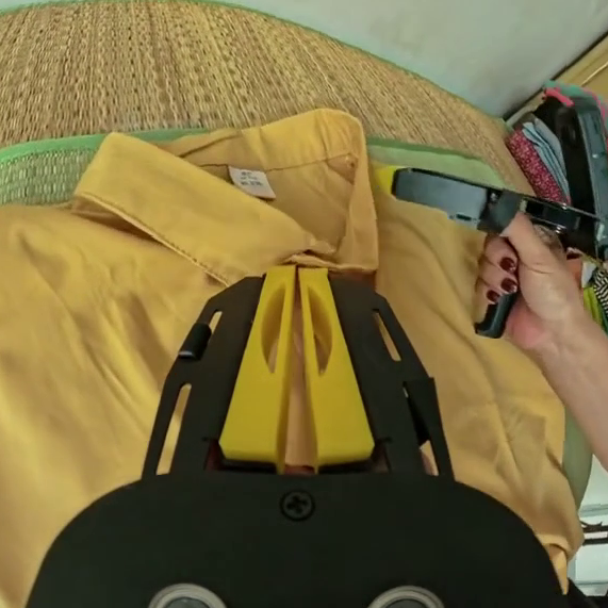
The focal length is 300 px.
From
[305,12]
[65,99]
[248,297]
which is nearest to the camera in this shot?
[248,297]

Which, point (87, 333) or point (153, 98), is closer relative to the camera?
point (87, 333)

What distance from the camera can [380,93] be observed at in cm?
40.3

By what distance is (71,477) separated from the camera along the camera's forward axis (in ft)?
0.341

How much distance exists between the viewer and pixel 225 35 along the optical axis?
265 millimetres

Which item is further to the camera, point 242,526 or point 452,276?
point 452,276

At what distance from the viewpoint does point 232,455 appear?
0.063 meters

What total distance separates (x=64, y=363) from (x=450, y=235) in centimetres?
37.6

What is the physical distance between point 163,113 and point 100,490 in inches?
10.35

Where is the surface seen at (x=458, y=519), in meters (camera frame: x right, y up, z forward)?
(0.030, -0.043, 0.046)

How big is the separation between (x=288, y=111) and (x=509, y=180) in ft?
2.196

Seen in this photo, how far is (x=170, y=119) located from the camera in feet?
0.656

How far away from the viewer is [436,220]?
1.052 ft

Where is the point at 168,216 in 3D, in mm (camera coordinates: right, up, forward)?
(-70, 45, 142)

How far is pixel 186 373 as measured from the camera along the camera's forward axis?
3.10 inches

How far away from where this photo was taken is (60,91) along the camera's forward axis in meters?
0.153

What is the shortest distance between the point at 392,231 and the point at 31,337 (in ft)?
0.925

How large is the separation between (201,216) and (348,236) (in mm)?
111

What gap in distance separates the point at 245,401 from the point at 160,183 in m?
0.126

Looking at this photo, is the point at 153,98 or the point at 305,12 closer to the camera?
the point at 153,98

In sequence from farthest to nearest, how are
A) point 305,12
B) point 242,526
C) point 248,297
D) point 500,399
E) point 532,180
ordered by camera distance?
point 532,180 → point 305,12 → point 500,399 → point 248,297 → point 242,526

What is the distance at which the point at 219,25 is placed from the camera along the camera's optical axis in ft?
0.870

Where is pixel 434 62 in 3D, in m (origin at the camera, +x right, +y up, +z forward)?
(0.347, 0.615, 0.573)
